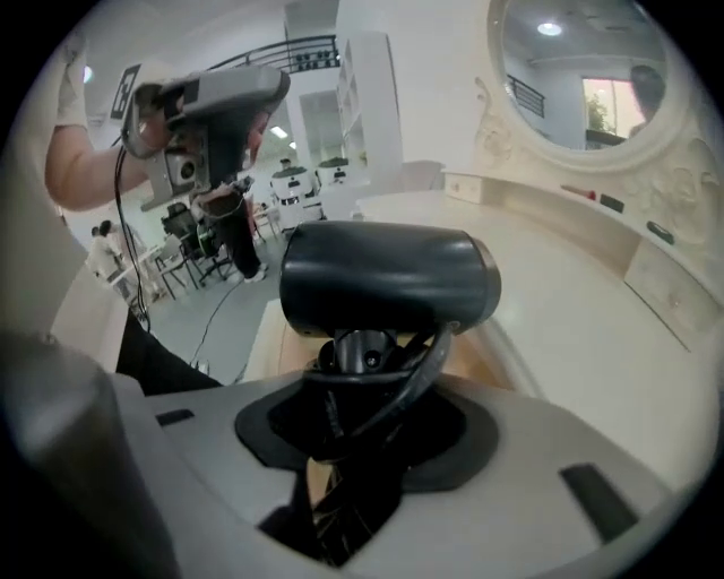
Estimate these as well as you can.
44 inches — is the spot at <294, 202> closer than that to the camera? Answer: no
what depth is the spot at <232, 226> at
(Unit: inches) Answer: about 50 inches
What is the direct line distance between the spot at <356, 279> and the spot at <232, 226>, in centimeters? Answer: about 174 centimeters
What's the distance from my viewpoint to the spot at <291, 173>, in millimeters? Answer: about 2019 millimeters
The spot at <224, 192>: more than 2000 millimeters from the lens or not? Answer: no
